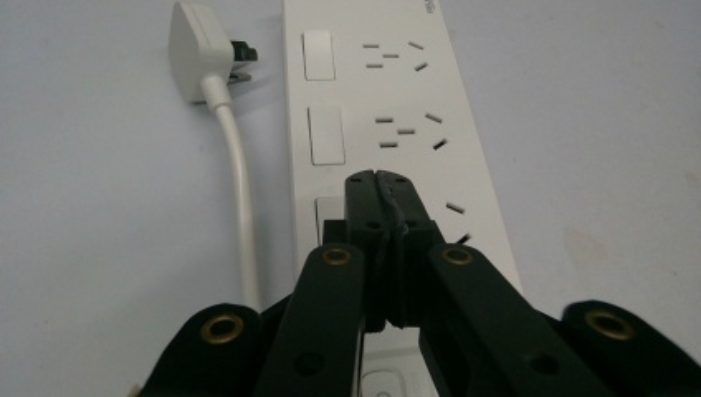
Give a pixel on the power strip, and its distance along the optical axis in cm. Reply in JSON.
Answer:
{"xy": [389, 106], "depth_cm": 16.4}

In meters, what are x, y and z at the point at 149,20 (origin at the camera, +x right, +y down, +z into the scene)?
(-0.113, -0.100, 0.199)

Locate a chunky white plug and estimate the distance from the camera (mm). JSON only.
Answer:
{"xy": [197, 45], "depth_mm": 152}

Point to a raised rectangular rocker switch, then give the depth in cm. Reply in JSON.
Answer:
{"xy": [319, 55], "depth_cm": 17.1}

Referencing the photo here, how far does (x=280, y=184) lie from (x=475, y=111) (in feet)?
0.377

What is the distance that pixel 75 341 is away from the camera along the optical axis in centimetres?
13.5

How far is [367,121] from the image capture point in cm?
16.0

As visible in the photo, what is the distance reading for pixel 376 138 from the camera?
15.7 centimetres

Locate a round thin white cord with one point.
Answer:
(240, 191)

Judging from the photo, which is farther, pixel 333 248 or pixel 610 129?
pixel 610 129

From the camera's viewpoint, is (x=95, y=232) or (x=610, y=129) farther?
(x=610, y=129)

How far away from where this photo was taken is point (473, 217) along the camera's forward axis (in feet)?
0.482

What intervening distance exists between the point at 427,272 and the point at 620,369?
0.034m

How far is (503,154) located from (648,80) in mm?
125

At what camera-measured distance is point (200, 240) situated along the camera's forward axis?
0.509ft

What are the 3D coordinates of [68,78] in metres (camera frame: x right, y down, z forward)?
(-0.142, -0.060, 0.179)

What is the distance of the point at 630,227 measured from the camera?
0.598ft

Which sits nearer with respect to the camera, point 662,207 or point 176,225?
point 176,225

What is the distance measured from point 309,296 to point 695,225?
22.5 centimetres

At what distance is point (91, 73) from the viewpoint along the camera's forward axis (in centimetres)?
18.2

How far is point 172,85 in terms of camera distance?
0.184 m
